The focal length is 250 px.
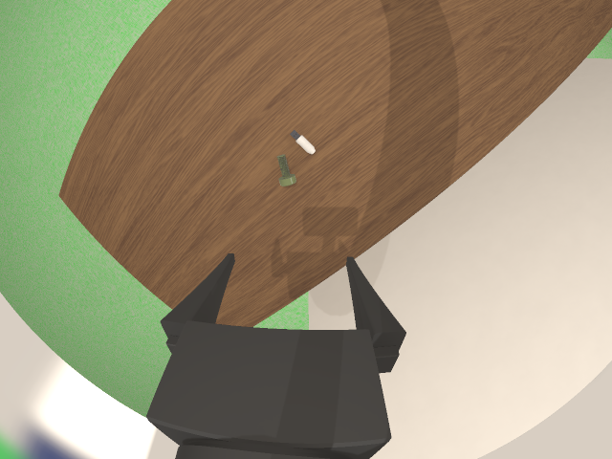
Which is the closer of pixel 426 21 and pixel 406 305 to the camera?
pixel 426 21

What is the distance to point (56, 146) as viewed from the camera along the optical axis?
0.953 m

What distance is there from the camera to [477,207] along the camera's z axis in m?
0.670

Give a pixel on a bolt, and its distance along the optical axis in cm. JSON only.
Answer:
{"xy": [286, 172], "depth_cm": 32.8}

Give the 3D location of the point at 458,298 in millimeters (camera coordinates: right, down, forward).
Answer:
(374, 170, 526)

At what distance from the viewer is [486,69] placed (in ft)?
0.863

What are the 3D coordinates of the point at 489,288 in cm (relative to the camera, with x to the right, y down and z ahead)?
(43.1, 13.8, 47.6)

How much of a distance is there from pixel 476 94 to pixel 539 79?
0.565ft

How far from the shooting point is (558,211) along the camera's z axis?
1.359 ft

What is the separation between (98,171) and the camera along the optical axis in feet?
1.089

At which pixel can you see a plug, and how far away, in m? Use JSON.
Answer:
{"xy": [303, 142], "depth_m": 0.314}

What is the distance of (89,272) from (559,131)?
270.3 centimetres

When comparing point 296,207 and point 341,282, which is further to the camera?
point 341,282

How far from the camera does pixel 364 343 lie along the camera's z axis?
7.9 centimetres

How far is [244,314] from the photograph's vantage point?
464 millimetres

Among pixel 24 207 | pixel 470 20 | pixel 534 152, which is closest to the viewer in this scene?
pixel 470 20

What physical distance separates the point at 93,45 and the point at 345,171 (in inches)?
59.80

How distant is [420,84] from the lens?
285 mm

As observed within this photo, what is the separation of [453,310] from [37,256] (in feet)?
9.335
